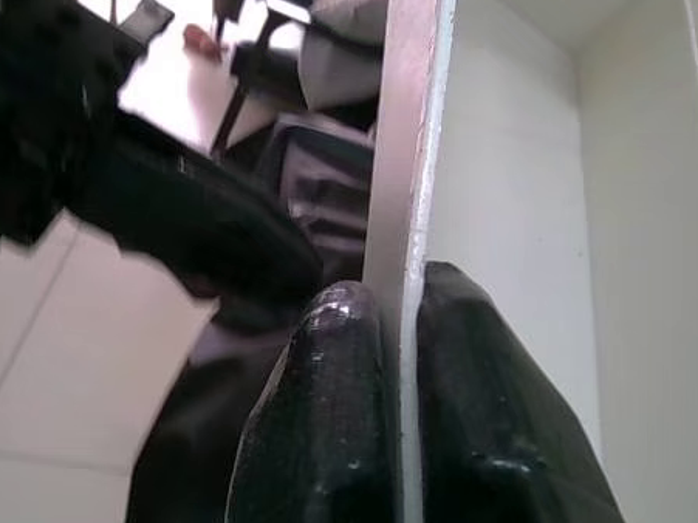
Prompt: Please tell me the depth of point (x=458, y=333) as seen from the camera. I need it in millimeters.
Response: roughly 71 mm

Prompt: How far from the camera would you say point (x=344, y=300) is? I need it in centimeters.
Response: roughly 8.0 cm

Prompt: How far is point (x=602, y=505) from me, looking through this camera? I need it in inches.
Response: roughly 2.4 in

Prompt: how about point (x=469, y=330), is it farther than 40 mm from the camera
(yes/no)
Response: yes

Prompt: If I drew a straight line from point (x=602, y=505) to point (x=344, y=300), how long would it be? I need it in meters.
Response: roughly 0.036 m

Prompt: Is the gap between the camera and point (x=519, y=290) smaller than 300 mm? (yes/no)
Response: yes

